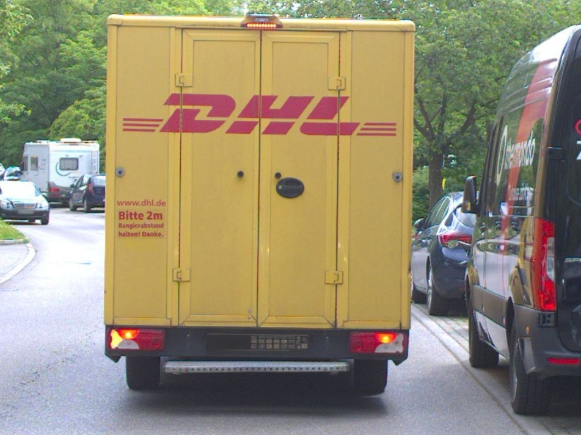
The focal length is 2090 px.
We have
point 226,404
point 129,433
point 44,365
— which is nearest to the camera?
point 129,433

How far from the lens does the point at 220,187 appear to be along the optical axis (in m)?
13.8

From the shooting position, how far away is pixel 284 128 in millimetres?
13795

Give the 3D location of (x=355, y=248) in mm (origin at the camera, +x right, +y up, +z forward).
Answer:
(433, -204, 13841)

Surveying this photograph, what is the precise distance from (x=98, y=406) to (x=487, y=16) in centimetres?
2155

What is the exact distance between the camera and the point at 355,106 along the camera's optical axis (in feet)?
45.3

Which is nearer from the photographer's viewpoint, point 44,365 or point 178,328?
point 178,328

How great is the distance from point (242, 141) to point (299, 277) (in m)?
0.97

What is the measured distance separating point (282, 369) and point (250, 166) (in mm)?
2160

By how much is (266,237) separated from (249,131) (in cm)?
70

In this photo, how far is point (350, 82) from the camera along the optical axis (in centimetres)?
1380

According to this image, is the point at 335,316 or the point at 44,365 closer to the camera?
the point at 335,316

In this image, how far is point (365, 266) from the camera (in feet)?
45.3

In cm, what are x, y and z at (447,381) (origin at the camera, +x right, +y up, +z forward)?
(128, -134, 1708)

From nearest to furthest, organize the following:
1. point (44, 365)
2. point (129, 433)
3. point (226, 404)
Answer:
point (129, 433), point (226, 404), point (44, 365)

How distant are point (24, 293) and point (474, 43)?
1022 centimetres

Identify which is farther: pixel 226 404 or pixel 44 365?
pixel 44 365

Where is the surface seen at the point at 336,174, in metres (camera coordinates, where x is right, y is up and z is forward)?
(0.30, 0.28, 13.82)

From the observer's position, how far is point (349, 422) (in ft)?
46.2

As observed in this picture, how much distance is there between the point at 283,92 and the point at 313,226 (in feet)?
2.97

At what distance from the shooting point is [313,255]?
13.9 m

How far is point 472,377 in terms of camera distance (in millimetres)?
17431

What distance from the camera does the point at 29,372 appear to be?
1737 centimetres
